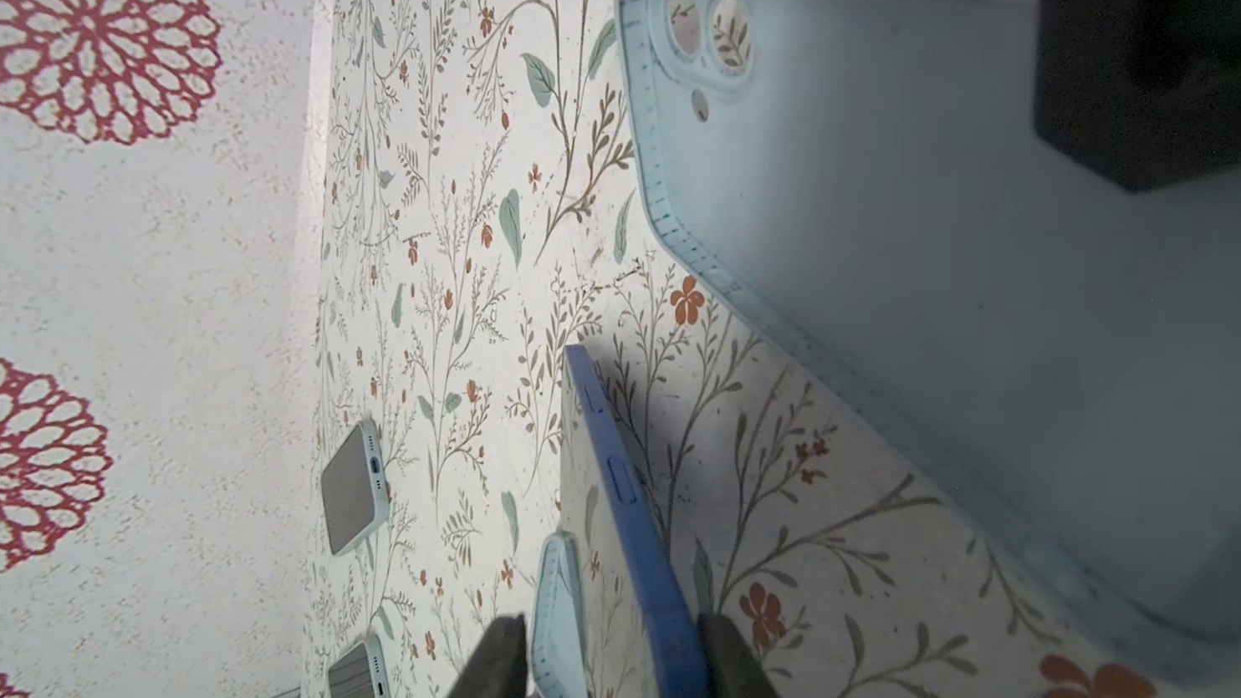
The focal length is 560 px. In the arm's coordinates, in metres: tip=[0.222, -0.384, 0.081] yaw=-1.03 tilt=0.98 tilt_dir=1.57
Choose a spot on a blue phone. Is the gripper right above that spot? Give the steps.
Blue phone: pixel (642, 638)
Spot straight below the gripper: (837, 536)
Offset right in the image ≈ 0.009 m, after correcting for the viewing angle (in raw pixels, the point is left of the landing spot)
Offset up in the image ≈ 0.006 m, after correcting for the viewing angle (in raw pixels, the point is below the landing spot)
Image right, in the arm's axes = (cos(yaw), sin(yaw)) = (cos(-1.03), sin(-1.03)) = (0.515, -0.857)
Image up, in the arm's axes = (-sin(yaw), cos(yaw)) = (0.857, 0.515)
Move = offset right · image right + offset up · image up = 0.009 · (0.515, -0.857) + 0.006 · (0.857, 0.515) = (0.010, -0.005) m
Target = tip + move = (0.222, -0.384) + (0.010, -0.005) = (0.232, -0.389) m
Distance to move = √(0.010² + (-0.005)²) = 0.011 m
Lined up (within 0.02 m)? 0.011 < 0.02, so yes
